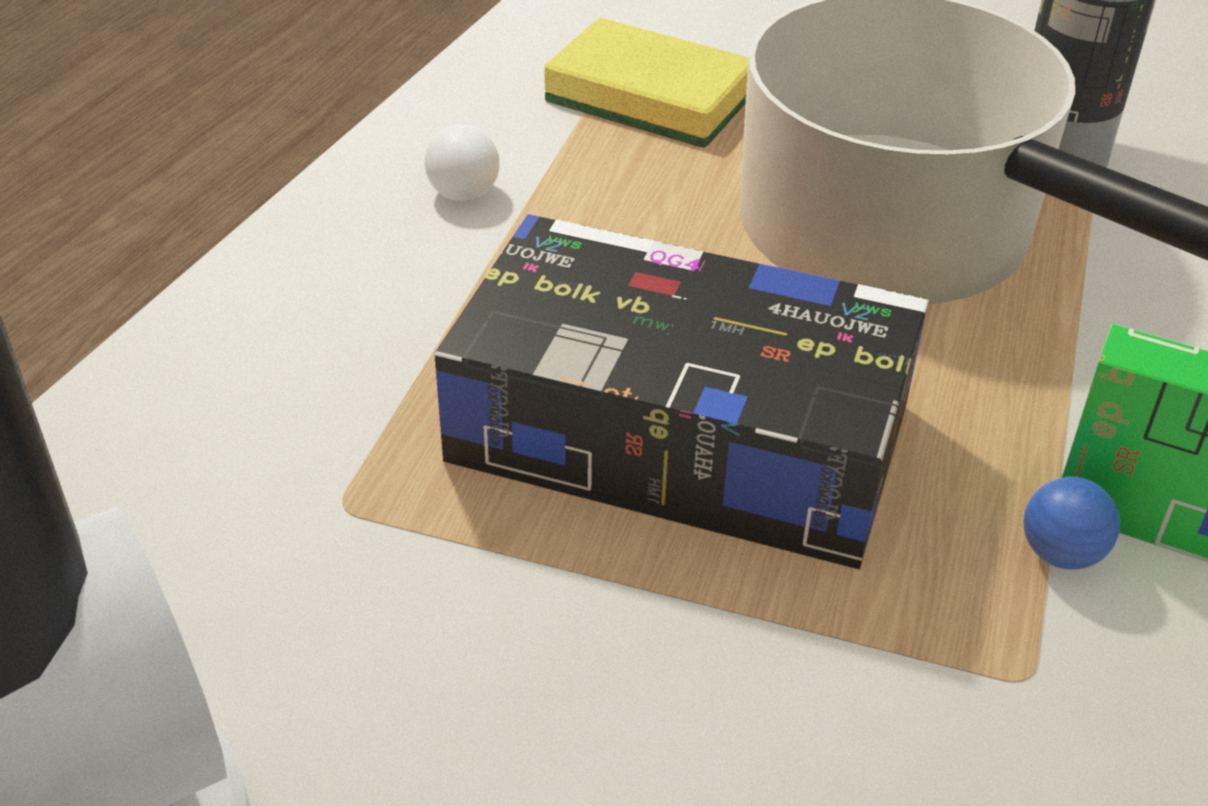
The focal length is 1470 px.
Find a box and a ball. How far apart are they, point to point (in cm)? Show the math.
Box: pixel (681, 385), depth ~ 62.3 cm
Ball: pixel (1071, 523), depth ~ 61.4 cm
Gap across the image ~ 17.3 cm
Depth gap = 62.3 - 61.4 = 0.9 cm
Straight-line distance = sqrt(gap across the image**2 + depth gap**2) = sqrt(17.3**2 + 0.9**2) = 17.3 cm
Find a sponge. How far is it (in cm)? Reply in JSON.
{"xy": [648, 81], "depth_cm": 89.2}
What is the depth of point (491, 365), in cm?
63.1
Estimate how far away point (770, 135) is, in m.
0.758
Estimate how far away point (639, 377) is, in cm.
62.6
